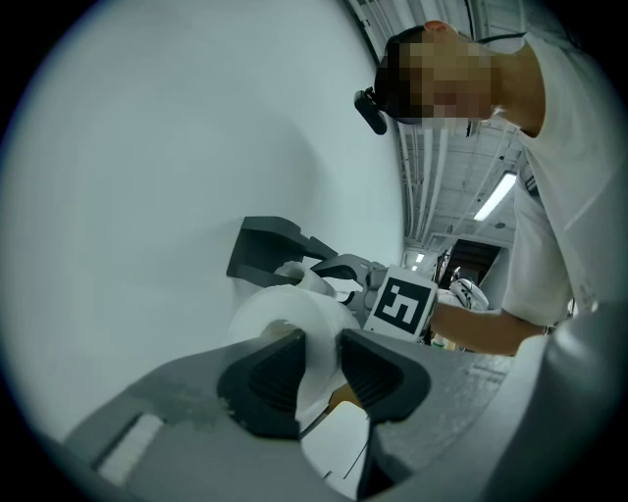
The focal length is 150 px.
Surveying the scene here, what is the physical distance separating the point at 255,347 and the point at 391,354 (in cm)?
7.0

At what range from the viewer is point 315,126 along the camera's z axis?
11.87 inches

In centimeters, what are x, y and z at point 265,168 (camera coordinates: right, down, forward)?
(-8.8, -14.5, 23.0)

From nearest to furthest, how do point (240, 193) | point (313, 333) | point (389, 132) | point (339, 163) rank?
point (313, 333) → point (240, 193) → point (339, 163) → point (389, 132)

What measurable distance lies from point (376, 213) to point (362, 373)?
2.833 ft

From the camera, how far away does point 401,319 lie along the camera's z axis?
142mm

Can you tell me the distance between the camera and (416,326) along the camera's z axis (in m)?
0.128

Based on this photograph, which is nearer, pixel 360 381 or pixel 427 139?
pixel 360 381

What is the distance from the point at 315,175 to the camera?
0.338 metres

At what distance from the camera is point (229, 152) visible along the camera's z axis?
17.5cm

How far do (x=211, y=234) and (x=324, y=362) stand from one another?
20.7 cm

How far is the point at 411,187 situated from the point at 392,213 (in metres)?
0.850

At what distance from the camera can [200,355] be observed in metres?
0.051

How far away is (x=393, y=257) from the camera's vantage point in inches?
75.15

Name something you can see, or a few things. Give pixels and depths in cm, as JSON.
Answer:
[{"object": "dark wall holder", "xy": [267, 247], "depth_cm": 26.6}, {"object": "full white roll", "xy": [294, 319], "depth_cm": 10.3}]

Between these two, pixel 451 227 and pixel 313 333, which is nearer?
pixel 313 333

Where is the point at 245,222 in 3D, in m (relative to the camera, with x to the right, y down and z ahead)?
(-0.109, -0.046, 0.215)

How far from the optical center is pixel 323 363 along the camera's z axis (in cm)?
9.3
